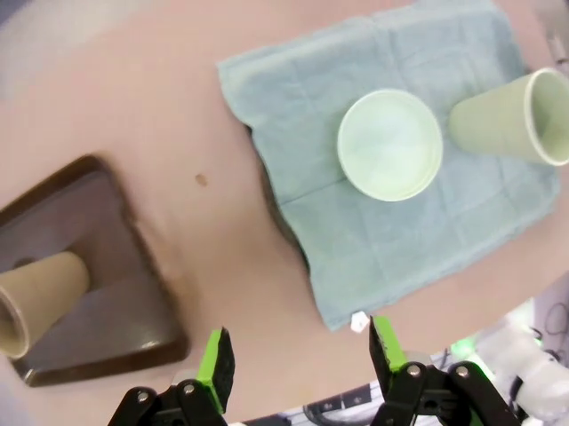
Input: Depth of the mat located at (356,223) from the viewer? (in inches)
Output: Roughly 15.1in from the viewpoint.
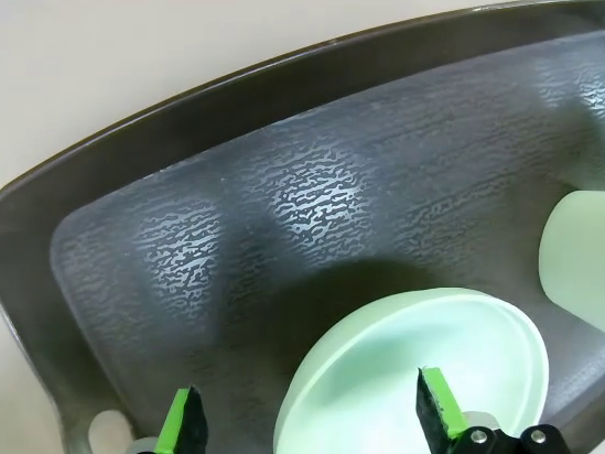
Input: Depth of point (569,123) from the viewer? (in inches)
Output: Roughly 7.7in from the viewpoint.
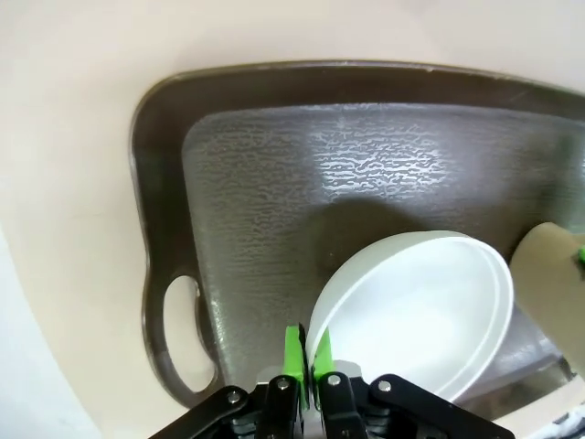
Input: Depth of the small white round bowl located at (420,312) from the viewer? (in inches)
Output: Roughly 6.9in from the viewpoint.
